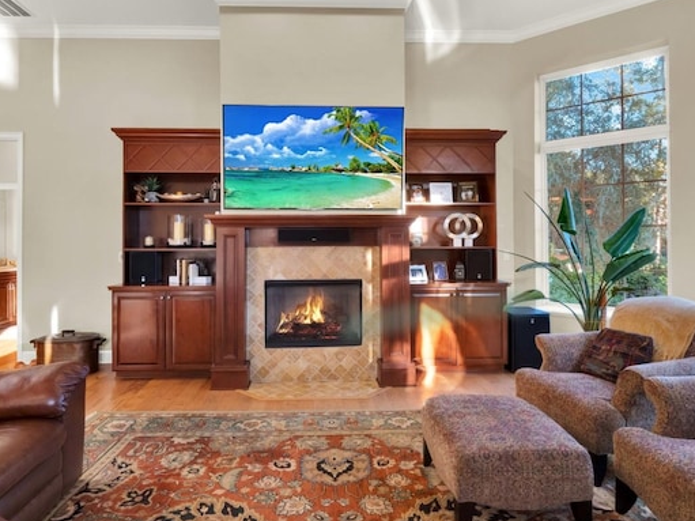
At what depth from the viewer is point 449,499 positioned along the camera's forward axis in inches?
95.5

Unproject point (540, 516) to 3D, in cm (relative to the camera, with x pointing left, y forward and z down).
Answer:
(-94, 230, 125)

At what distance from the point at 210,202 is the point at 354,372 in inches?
91.5

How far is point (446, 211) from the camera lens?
5.12 metres

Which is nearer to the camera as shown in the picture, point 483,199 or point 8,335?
point 483,199

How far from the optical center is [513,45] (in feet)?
16.8

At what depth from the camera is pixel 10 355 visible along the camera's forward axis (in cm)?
518

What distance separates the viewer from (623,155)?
4.67 metres

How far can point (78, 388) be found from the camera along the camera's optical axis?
7.94 ft

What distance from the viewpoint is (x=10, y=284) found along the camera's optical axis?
660 centimetres

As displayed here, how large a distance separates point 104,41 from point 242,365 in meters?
3.90

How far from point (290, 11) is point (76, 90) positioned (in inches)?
102

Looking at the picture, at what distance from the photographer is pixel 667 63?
4348 millimetres

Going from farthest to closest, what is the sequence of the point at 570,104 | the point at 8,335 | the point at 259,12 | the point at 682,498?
the point at 8,335
the point at 570,104
the point at 259,12
the point at 682,498

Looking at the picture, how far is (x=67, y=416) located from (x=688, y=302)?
382 cm

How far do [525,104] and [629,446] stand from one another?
4038mm

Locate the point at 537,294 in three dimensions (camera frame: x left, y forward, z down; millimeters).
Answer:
(-1684, 4044, 293)

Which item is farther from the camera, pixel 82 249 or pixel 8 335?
pixel 8 335

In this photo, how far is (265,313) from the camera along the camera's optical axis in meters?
4.45

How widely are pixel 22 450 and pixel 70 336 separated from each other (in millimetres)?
3013

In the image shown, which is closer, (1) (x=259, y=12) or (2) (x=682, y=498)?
(2) (x=682, y=498)

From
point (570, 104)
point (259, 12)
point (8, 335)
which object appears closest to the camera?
point (259, 12)

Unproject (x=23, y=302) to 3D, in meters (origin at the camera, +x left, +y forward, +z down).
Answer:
(3.61, 4.77, 0.47)
